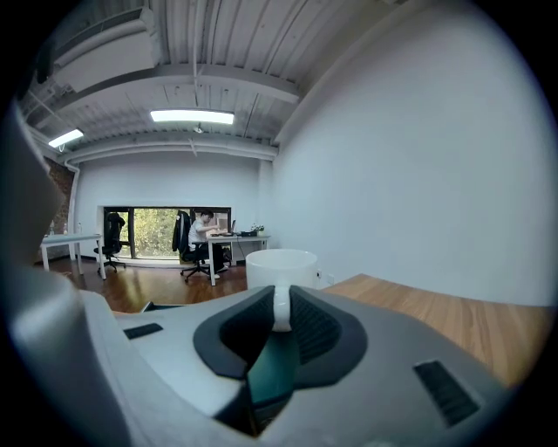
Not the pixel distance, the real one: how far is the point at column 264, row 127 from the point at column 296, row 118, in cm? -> Approximately 100.1 cm
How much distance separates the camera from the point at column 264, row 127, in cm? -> Approximately 249.2 cm
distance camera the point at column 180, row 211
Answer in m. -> Approximately 2.085 m
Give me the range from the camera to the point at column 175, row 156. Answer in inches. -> Approximately 96.7 in
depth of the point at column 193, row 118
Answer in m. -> Approximately 1.341 m
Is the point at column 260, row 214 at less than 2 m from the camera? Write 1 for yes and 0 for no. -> 0
